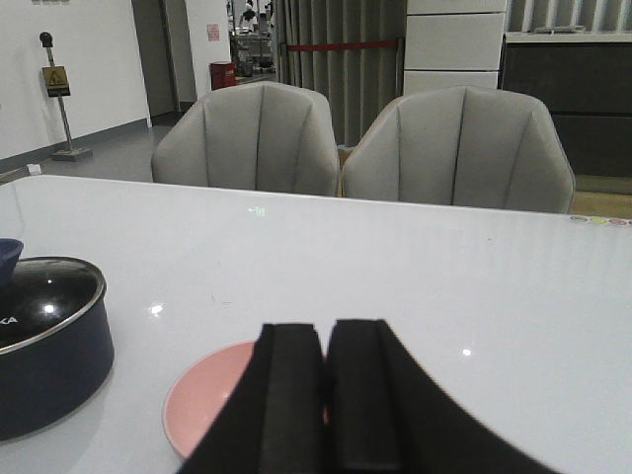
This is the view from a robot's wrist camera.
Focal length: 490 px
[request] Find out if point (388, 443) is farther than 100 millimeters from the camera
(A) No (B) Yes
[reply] (A) No
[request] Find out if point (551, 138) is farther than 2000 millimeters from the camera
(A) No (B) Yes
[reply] (A) No
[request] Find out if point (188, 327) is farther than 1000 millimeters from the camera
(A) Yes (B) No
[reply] (B) No
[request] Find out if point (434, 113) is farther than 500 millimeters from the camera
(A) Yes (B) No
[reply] (A) Yes
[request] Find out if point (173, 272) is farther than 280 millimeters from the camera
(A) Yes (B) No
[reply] (A) Yes
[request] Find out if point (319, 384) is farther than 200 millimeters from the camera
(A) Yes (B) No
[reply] (B) No
